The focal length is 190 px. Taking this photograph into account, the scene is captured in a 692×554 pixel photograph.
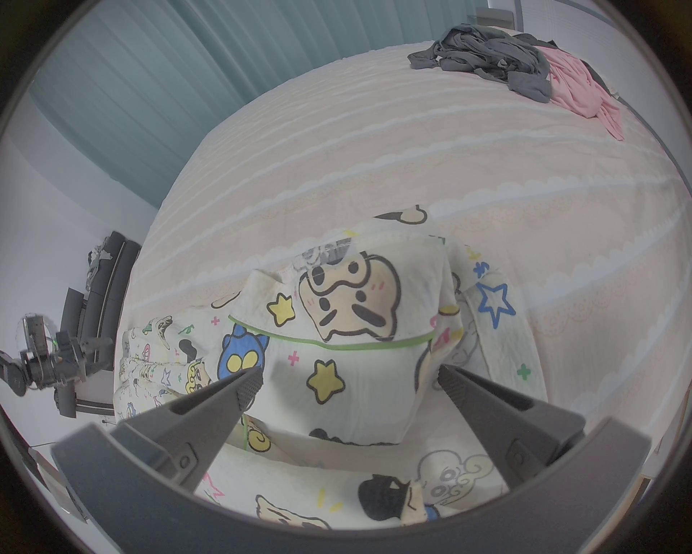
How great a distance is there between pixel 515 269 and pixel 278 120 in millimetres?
481

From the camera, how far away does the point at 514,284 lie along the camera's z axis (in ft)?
0.287

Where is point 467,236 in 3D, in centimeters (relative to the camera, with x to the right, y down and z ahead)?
(8.0, -2.7, 10.8)

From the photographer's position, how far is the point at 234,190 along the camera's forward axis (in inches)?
9.59

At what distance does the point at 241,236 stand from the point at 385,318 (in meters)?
0.187

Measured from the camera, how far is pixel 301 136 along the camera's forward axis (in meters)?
0.241

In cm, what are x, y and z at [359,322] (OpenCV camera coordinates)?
(0.6, 1.8, 7.7)

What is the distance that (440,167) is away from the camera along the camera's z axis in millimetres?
136

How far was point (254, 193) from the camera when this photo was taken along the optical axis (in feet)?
0.705

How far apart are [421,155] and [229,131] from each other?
0.736 m

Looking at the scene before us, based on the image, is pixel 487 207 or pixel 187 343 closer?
pixel 487 207

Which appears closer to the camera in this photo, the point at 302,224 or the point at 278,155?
the point at 302,224

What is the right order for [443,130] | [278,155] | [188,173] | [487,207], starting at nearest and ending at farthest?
[487,207]
[443,130]
[278,155]
[188,173]

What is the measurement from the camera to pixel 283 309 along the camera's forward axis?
0.119 metres

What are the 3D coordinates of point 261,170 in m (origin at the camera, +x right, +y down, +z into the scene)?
(-0.123, -0.158, 0.237)

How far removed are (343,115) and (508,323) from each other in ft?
1.056

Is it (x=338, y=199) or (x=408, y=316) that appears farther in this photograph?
(x=338, y=199)

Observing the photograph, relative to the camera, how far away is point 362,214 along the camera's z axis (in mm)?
143

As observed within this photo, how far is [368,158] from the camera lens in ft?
0.551

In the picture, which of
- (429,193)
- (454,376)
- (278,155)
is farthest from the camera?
(278,155)

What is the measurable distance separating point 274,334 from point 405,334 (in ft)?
0.265

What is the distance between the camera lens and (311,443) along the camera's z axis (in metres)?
0.092

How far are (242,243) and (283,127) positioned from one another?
10.75 inches
